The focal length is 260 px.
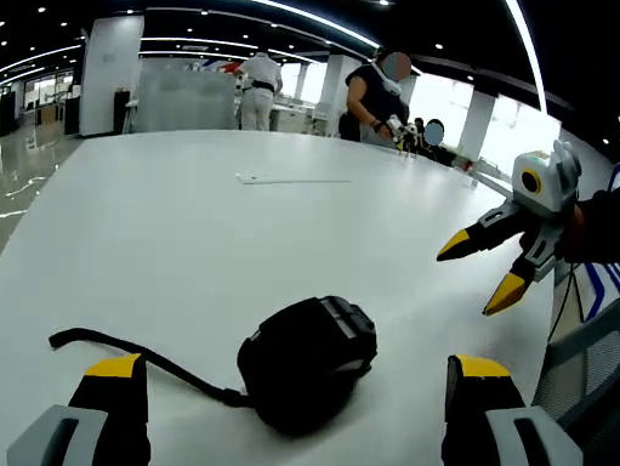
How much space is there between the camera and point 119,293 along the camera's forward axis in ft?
0.68

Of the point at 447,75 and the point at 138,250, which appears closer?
the point at 138,250

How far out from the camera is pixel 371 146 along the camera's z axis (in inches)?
59.69

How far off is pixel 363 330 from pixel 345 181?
23.11 inches

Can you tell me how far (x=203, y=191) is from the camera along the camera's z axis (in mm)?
449

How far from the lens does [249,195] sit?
0.47 metres

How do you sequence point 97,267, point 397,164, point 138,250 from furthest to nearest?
1. point 397,164
2. point 138,250
3. point 97,267

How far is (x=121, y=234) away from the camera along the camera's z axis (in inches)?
11.16

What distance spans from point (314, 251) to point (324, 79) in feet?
21.30

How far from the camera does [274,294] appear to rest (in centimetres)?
26.6

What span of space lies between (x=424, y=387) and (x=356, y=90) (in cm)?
161.9

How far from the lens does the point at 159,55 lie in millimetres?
4322

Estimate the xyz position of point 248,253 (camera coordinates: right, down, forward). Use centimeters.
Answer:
(-7.8, 2.5, 31.8)

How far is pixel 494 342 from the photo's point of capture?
0.25m

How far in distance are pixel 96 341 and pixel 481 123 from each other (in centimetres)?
601.8

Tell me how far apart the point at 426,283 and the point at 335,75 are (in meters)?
6.36

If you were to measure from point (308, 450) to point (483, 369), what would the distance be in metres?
0.13

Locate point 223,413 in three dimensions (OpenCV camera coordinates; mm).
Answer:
(-61, 128, 143)

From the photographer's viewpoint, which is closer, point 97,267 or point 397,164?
point 97,267

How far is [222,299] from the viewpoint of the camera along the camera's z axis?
0.24 metres

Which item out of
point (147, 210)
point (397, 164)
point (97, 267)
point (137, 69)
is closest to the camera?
point (97, 267)

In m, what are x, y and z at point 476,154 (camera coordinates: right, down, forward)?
(3.515, -1.688, 4.430)

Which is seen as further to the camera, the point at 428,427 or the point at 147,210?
the point at 147,210
